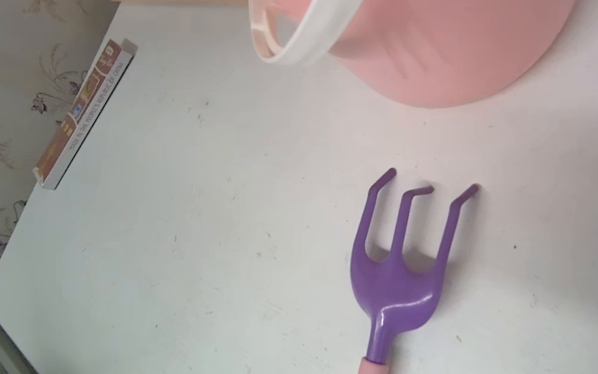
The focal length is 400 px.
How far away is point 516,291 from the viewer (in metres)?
0.208

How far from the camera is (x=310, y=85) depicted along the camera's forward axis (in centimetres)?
35.8

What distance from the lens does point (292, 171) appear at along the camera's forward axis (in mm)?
344

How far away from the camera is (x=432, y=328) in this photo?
0.234 m

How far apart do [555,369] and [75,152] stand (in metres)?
0.587

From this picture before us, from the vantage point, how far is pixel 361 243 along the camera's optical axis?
264mm

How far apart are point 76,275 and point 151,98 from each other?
0.199 m

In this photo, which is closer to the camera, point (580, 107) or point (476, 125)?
point (580, 107)

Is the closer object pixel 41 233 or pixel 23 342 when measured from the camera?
pixel 23 342

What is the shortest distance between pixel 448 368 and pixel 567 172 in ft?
0.417

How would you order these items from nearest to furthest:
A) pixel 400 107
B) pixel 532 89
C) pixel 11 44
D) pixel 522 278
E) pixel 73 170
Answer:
1. pixel 522 278
2. pixel 532 89
3. pixel 400 107
4. pixel 73 170
5. pixel 11 44

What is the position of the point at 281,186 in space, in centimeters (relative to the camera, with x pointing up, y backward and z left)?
(0.1, -34.7, 1.1)

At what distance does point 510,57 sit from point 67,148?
1.796 ft

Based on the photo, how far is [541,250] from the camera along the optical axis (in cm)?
20.4

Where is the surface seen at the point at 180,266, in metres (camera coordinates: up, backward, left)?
(-0.067, -0.399, 0.100)

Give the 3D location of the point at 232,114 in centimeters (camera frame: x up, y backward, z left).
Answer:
(6.7, -41.6, 5.9)

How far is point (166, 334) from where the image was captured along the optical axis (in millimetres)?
386

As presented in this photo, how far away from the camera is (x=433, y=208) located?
0.254 metres

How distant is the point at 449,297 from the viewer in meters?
0.232

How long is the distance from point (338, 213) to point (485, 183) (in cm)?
11.1

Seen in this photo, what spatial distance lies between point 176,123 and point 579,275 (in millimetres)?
410

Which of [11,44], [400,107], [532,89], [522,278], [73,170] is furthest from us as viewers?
[11,44]

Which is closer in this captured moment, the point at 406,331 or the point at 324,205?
the point at 406,331
